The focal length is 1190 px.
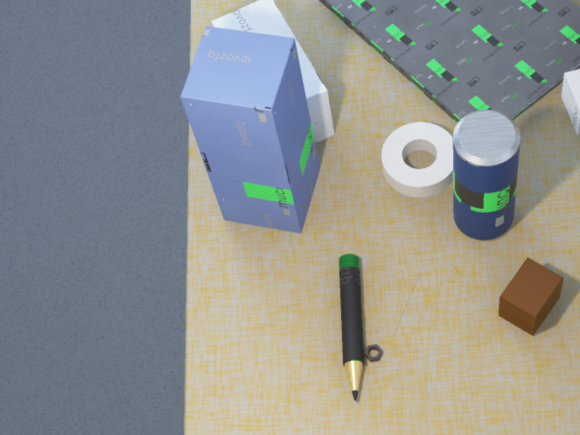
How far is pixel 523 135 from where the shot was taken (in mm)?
1092

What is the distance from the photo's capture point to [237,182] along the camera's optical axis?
3.330 feet

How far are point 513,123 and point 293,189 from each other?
0.635 ft

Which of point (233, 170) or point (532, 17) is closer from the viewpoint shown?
point (233, 170)

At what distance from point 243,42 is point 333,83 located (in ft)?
0.747

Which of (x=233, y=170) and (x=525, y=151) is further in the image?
(x=525, y=151)

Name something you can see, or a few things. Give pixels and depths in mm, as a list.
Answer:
- nut [373, 348]: 1004 mm
- marker [351, 319]: 1004 mm
- box [253, 127]: 927 mm
- block [530, 296]: 971 mm

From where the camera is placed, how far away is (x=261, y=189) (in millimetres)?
1015

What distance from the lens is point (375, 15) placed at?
116.7cm

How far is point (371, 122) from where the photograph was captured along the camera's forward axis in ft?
3.673

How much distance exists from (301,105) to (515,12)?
282 millimetres

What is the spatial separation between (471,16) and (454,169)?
0.239m

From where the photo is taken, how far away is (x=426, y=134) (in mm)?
1083

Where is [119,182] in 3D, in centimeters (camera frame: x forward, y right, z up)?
(213.3, -30.5, 6.3)

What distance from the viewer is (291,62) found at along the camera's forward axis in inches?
36.69

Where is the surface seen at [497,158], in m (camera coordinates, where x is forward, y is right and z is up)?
(0.929, 0.162, 0.046)

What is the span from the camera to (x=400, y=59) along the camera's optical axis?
1.137 m

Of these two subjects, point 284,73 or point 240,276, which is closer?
point 284,73
